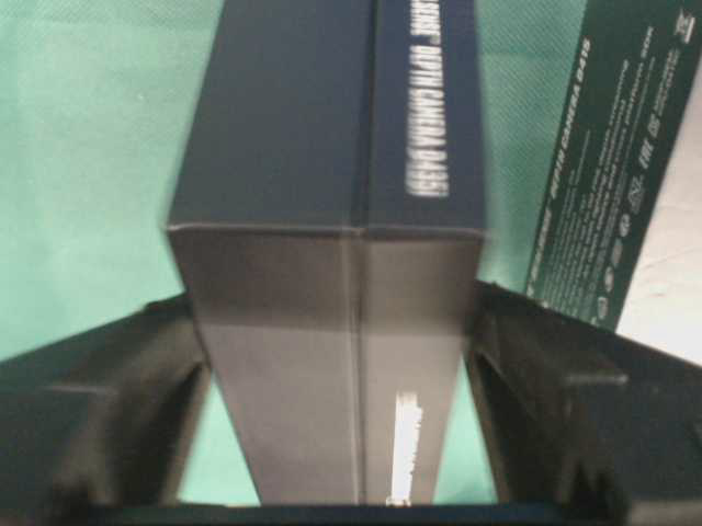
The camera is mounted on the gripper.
Q: distance camera the black box seen at (330, 164)
Use centimeters. Digits only.
A: 10.1
Q: In this picture, how far from the camera is the spot at pixel (587, 213) in centimeters? Digits only.
A: 19.7
Q: What's the depth to the spot at pixel (625, 79) in centimeters? Digits only.
A: 17.3
